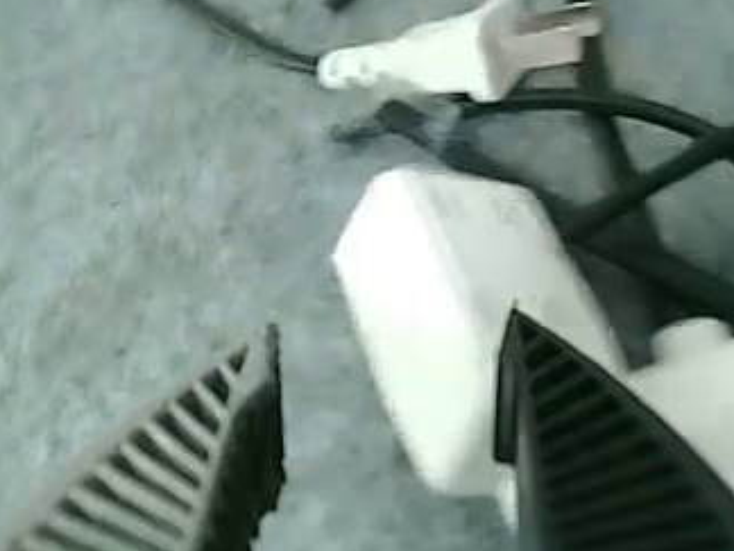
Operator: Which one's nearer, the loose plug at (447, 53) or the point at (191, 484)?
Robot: The closer one is the point at (191, 484).
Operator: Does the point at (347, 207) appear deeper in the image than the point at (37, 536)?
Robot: Yes.
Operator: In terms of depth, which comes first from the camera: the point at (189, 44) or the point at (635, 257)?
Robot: The point at (635, 257) is closer.
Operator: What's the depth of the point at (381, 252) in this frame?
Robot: About 158 mm.
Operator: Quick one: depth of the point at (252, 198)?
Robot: 203 mm from the camera.
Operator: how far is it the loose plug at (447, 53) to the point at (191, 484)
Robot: 102 mm
